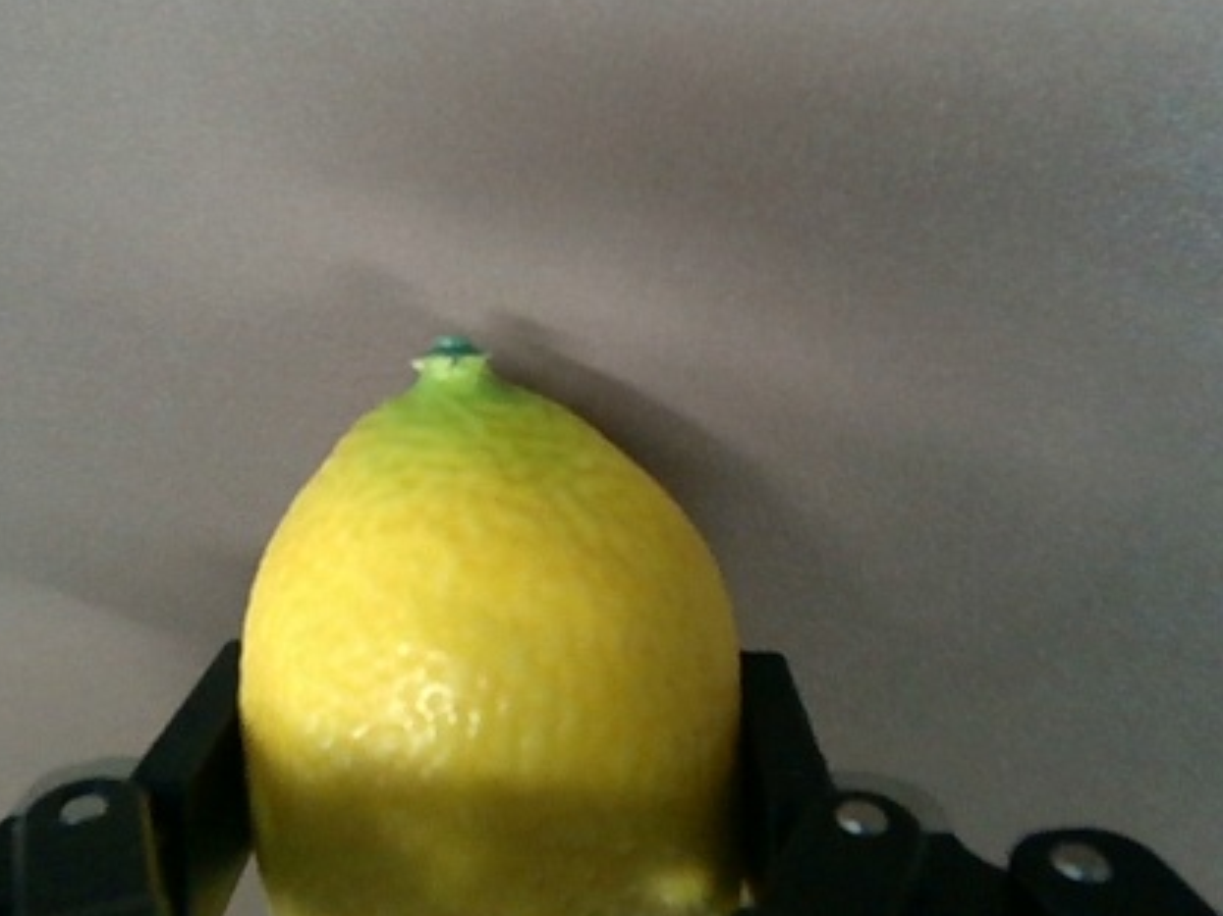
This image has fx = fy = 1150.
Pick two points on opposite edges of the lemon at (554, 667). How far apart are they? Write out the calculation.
Physical span ≈ 5.6 cm
Edge pixels: (243, 667), (735, 667)
Span in pixels = 735 - 243 = 492 px
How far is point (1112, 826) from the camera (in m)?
0.169
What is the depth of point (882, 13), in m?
0.139
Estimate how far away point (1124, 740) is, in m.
0.165
